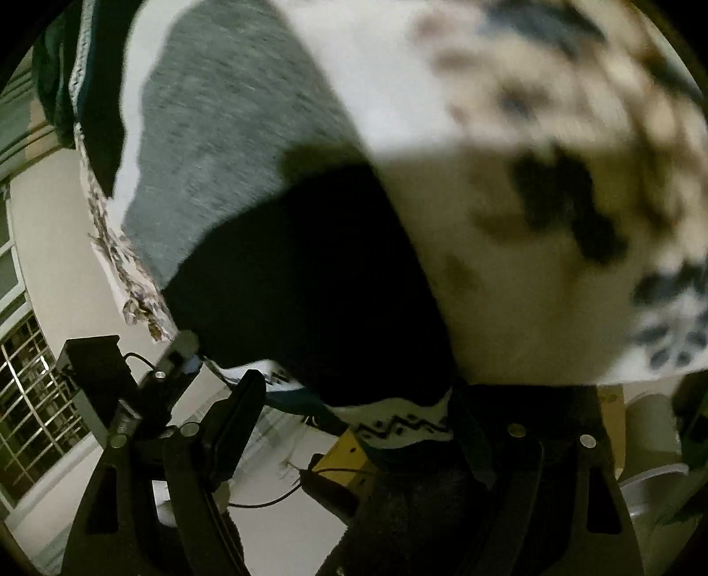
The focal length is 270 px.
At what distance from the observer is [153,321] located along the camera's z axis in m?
0.578

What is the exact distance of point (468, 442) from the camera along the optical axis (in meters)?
0.081
